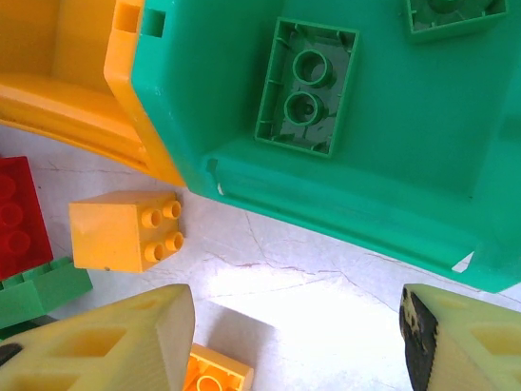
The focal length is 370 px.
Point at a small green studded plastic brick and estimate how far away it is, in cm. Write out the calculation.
Pixel: (25, 296)
Edges: (27, 271), (43, 314)
Apparent span = √((43 − 27)² + (314 − 271)²) = 46 px
Physical span ≈ 2.3 cm
Distance = focal length × physical span ÷ apparent span = 370 × 2.3 ÷ 46 = 18.5 cm
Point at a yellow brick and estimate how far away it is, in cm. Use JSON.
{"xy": [125, 231], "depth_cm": 16.6}
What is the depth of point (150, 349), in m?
0.07
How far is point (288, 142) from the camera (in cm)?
15.3
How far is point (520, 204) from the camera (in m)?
0.11
